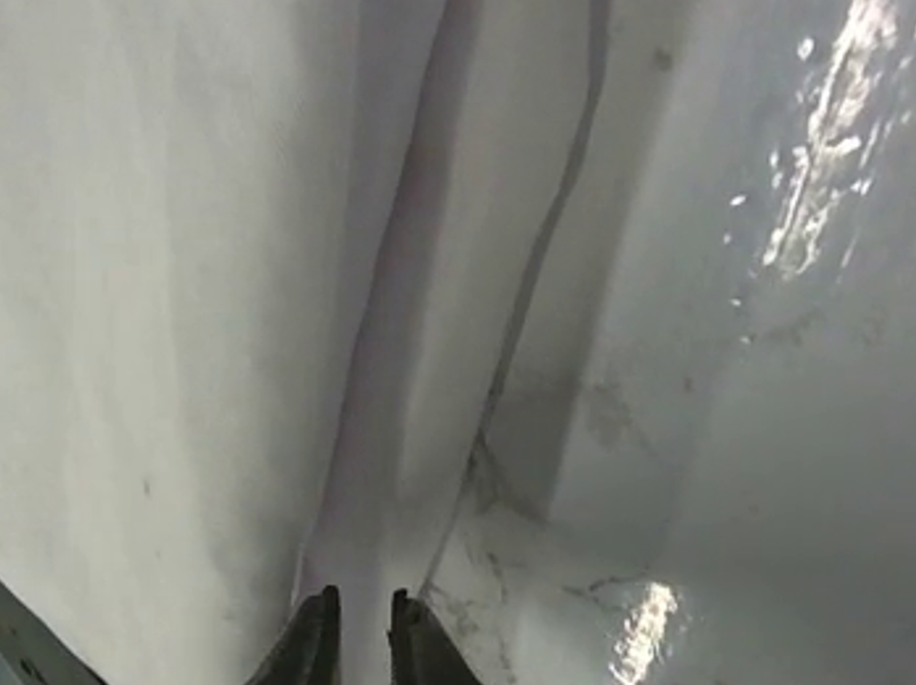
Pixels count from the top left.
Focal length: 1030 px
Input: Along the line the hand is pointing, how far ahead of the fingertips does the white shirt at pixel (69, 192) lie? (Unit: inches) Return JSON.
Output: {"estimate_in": 1.4}
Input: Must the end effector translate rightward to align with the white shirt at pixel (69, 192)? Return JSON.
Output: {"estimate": false}
